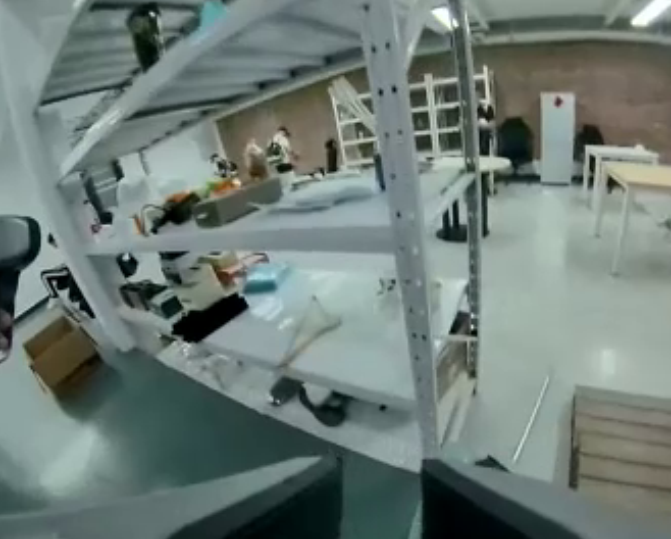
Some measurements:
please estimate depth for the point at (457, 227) The depth is 311.4 cm.
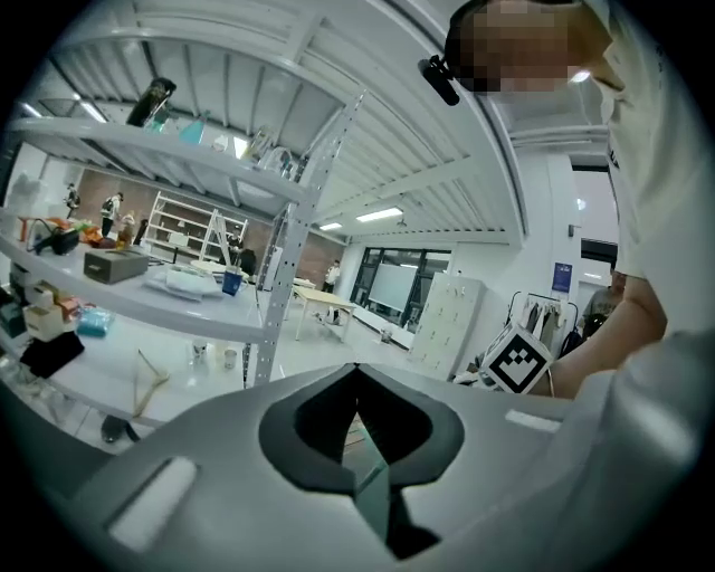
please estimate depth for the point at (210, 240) The depth is 394.0 cm.
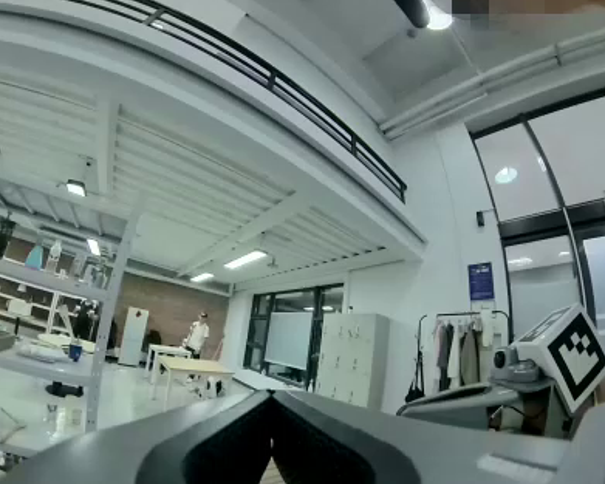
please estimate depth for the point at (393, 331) The depth is 312.1 cm.
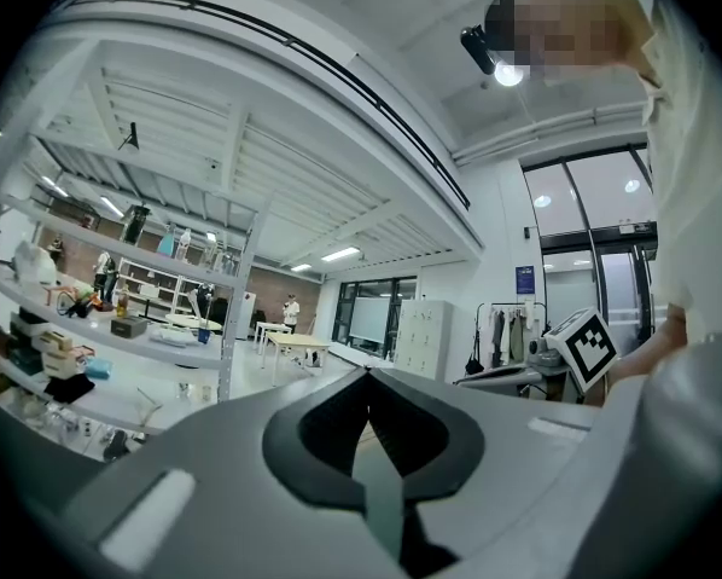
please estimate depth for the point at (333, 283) The depth is 574.6 cm.
